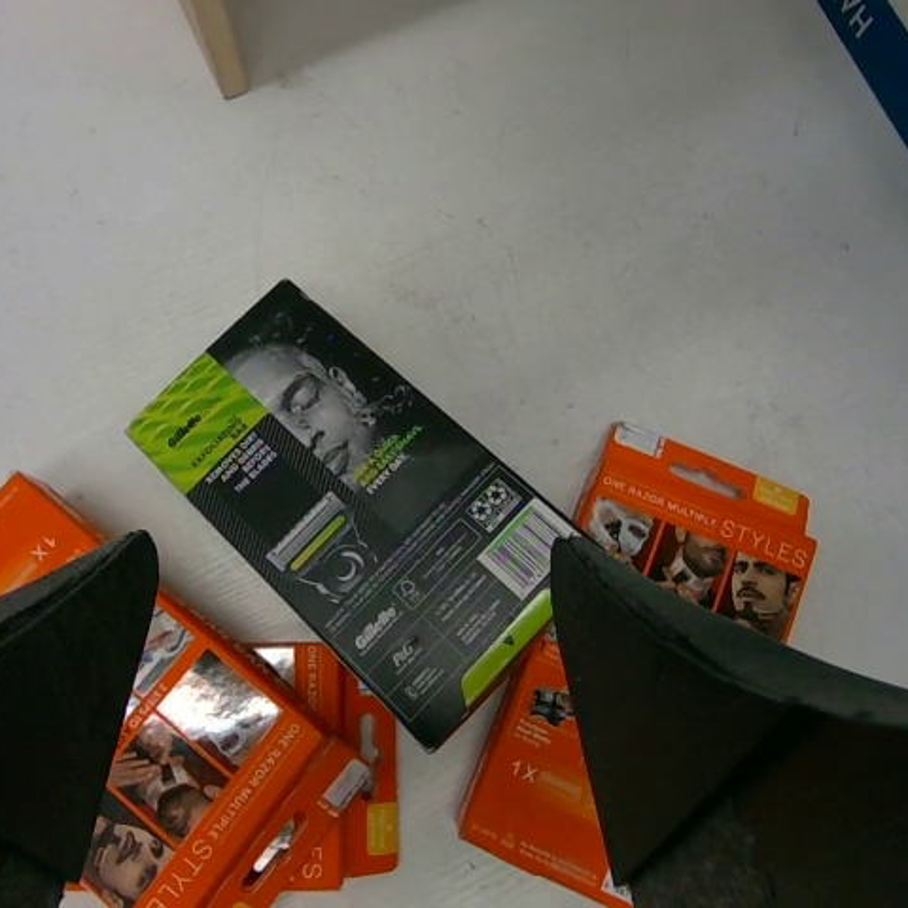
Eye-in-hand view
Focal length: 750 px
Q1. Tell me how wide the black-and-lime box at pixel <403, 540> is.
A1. 9.3 centimeters

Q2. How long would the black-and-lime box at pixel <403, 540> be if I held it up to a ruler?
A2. 17.7 centimeters

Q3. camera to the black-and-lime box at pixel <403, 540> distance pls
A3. 28.1 centimeters

